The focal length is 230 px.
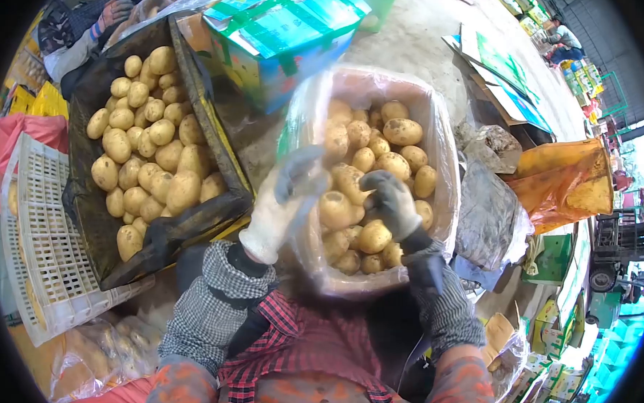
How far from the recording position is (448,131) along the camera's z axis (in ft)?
1.619

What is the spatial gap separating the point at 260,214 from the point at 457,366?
0.328 m

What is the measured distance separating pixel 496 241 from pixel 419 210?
357mm

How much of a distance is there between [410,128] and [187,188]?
21.90 inches

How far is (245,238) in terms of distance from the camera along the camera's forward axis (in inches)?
9.68

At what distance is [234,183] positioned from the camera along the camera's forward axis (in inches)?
13.02

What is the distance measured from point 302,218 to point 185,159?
31.0 centimetres

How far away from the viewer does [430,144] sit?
532 mm

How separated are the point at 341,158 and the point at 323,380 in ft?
1.538

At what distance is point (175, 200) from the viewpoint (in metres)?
0.335

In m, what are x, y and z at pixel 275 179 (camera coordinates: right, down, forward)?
(-0.053, -0.025, 0.252)

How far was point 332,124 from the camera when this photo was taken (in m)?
0.489

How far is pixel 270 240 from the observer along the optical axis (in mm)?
240

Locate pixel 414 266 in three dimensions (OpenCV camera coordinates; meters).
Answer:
(0.149, 0.104, 0.329)

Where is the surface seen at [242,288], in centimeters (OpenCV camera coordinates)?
(-9.8, 10.6, 24.8)

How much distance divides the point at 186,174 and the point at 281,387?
1.221ft

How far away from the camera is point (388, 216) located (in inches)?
14.37

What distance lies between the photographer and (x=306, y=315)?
1.768ft
